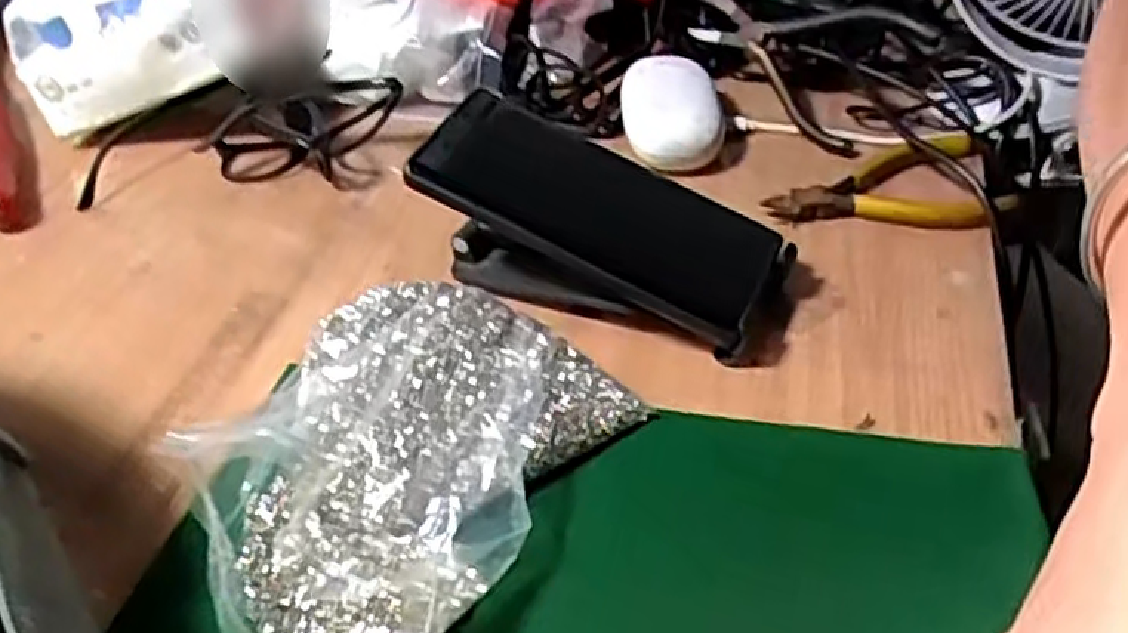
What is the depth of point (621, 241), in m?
0.41
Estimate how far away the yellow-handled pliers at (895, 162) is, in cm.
52.0
